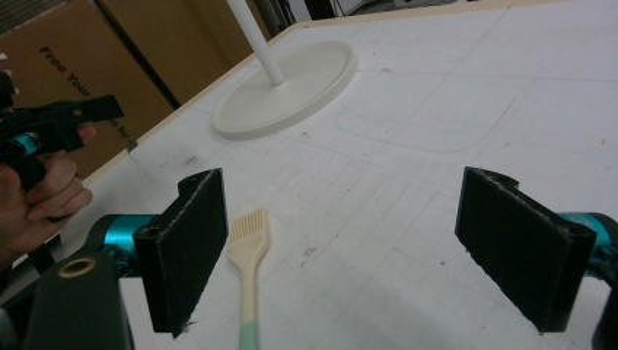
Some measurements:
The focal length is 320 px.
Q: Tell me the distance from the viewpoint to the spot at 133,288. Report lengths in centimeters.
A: approx. 26.1cm
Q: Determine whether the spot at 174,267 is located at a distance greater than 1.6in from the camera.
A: yes
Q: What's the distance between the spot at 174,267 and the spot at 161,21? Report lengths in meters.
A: approx. 1.965m
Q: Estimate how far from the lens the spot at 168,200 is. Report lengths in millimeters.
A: approx. 342mm
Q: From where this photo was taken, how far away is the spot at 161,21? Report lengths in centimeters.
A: approx. 167.7cm
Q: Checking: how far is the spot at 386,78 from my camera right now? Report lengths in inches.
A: approx. 13.3in
